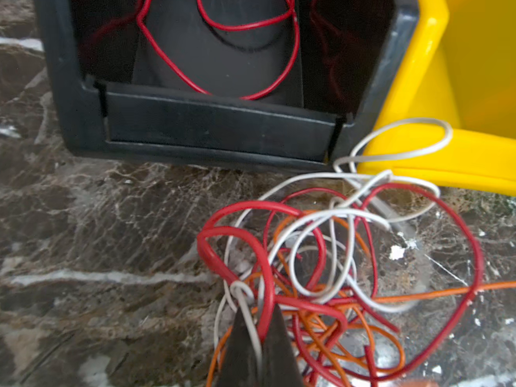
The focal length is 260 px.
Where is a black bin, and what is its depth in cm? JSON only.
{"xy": [130, 110], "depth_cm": 9.6}
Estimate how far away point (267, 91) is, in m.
0.154
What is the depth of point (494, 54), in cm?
17.1
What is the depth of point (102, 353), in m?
0.107
